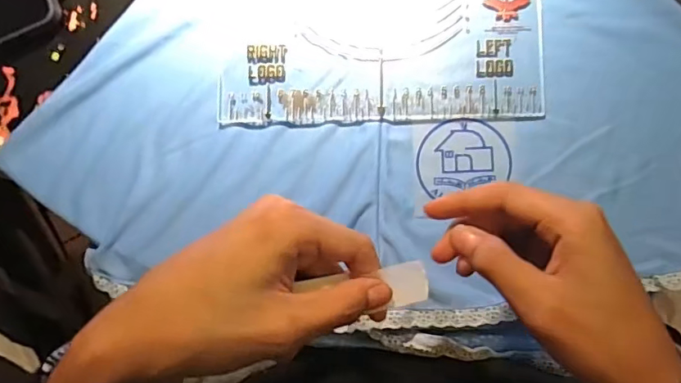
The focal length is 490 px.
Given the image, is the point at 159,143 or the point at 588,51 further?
the point at 159,143

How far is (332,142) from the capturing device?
0.40 m

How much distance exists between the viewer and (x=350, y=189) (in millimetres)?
389

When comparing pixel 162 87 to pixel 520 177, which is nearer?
pixel 520 177

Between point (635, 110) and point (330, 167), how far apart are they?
0.801ft

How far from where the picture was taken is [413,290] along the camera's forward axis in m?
0.26

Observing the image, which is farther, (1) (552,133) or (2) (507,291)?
(1) (552,133)

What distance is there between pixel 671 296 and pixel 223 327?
0.90 meters

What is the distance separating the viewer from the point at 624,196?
348 mm

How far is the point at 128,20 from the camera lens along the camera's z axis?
1.417 feet

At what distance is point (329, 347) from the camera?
0.41 metres

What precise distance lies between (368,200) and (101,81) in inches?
9.43

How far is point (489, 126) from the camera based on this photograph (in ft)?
1.23

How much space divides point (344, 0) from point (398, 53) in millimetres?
64

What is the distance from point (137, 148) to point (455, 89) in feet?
0.85

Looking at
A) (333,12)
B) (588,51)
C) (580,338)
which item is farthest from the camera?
(333,12)

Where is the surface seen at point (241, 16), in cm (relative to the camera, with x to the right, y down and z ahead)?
(-7.8, -14.3, 41.4)

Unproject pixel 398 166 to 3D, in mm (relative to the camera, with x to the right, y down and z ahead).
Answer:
(47, -20, 386)

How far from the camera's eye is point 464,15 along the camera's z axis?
1.255 feet

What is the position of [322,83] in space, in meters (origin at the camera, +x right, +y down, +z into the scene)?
(-0.012, -0.087, 0.398)

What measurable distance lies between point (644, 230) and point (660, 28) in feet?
0.52

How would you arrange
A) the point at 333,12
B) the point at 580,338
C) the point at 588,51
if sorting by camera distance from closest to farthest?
the point at 580,338 → the point at 588,51 → the point at 333,12

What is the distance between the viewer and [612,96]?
0.35m
